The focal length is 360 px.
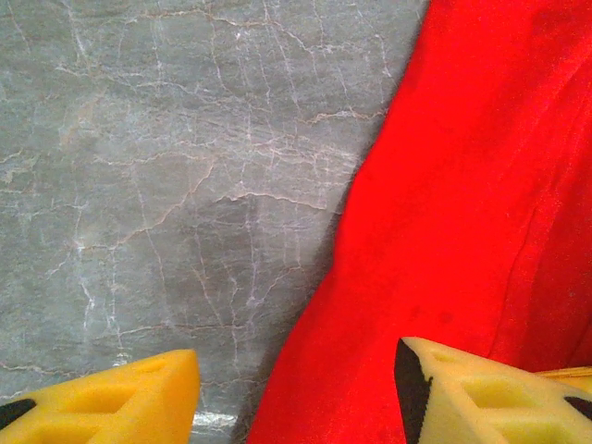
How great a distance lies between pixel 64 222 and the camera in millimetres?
136

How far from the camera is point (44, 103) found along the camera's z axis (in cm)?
13.5

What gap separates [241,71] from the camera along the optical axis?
14.8 cm

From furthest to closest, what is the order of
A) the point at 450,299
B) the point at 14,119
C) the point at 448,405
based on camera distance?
the point at 450,299
the point at 14,119
the point at 448,405

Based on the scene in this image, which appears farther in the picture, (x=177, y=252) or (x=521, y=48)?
(x=521, y=48)

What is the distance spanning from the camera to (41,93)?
0.442ft

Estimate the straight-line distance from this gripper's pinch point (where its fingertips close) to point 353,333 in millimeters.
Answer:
54

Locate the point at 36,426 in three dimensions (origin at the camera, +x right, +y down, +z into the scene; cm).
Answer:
(-4.1, 3.3, 5.9)

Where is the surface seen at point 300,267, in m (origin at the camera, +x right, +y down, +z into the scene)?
(0.004, 0.019, 0.153)

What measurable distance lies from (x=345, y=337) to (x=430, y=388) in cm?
7.2

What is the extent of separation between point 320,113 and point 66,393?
5.09 inches

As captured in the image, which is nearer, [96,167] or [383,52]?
[96,167]

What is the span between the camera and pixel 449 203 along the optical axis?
15.3 cm

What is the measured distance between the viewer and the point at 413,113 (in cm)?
15.8

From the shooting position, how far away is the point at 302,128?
0.503 ft

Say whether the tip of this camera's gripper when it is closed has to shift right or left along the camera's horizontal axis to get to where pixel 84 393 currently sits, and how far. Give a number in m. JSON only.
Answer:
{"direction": "left", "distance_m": 0.041}

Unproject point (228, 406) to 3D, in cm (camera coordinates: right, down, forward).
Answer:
(-2.6, 7.5, 14.8)

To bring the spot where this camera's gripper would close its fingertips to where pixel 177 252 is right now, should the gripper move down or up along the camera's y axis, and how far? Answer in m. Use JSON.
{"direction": "up", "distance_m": 0.023}

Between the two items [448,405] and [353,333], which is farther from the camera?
[353,333]

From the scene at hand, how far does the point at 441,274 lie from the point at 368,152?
0.061m

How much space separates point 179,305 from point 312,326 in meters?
0.053

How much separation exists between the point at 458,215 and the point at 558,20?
109 millimetres

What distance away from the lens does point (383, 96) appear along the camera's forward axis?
16.0 cm

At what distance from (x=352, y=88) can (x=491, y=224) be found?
0.085 m

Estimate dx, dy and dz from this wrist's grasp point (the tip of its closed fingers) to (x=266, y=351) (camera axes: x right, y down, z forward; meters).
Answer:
(-0.011, 0.019, 0.057)

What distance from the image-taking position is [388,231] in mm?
147

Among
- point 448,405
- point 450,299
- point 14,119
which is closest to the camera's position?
point 448,405
